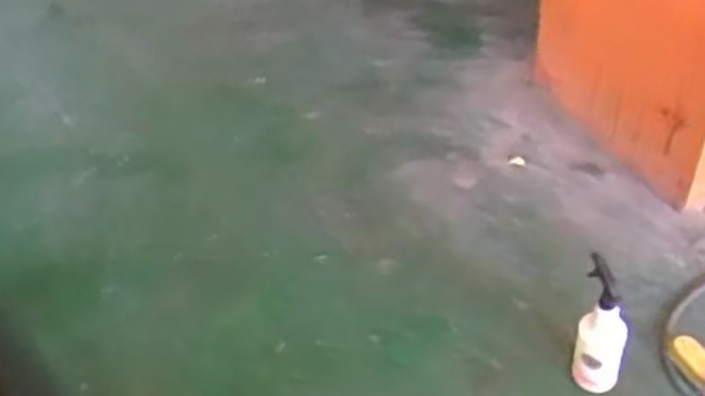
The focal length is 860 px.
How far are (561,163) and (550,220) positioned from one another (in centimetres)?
14.1

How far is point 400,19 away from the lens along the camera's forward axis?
243.2 cm

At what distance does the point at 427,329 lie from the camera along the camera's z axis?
1816 millimetres

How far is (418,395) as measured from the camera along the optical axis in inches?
66.23

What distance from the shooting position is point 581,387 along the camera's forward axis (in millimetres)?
1655

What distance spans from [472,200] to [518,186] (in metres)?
0.141

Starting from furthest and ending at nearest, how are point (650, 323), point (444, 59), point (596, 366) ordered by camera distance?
point (444, 59) > point (650, 323) > point (596, 366)

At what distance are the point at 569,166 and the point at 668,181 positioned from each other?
293mm

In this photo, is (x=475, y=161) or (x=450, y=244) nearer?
(x=450, y=244)

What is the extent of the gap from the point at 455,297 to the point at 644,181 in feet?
1.783

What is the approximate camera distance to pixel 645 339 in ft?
5.753

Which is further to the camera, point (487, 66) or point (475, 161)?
point (487, 66)

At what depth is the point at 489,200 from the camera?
79.10 inches

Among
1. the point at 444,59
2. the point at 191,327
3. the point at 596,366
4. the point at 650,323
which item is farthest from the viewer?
the point at 444,59

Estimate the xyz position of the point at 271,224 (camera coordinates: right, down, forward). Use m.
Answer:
(-0.187, 0.062, 1.978)

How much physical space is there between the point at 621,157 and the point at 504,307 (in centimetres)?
47.3

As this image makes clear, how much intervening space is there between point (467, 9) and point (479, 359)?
115.2cm

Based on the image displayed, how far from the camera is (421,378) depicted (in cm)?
170.5

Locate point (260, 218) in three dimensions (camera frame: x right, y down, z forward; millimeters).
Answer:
(-213, 48, 1985)

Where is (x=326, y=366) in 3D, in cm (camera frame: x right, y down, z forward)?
(-5.3, 34.0, 174.4)

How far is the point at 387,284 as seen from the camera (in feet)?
6.166

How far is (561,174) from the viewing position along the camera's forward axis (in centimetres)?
192.9

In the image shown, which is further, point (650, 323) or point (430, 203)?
point (430, 203)
